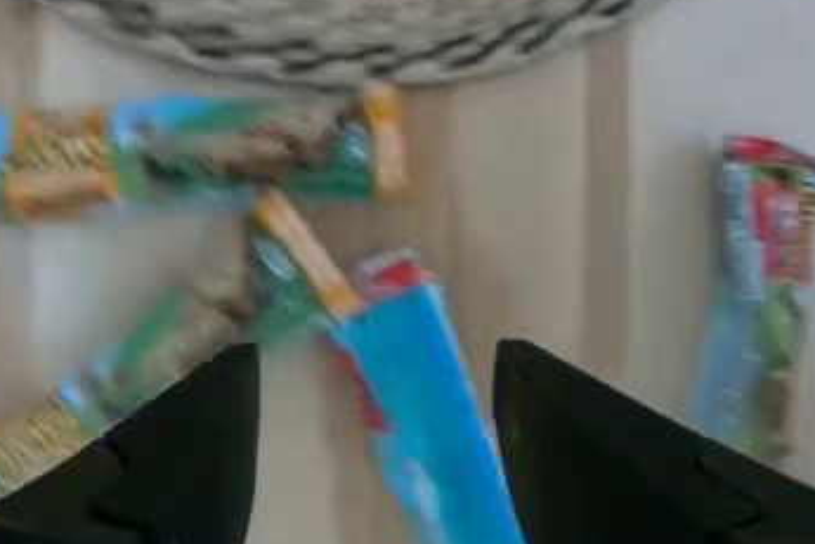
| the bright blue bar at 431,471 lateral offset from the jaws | Right by 2.6 centimetres |
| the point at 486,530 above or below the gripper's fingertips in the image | Below |
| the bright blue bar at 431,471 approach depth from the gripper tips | 10.3 centimetres |
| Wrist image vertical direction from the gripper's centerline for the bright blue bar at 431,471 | Down |
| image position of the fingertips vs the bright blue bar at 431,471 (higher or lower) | Higher |
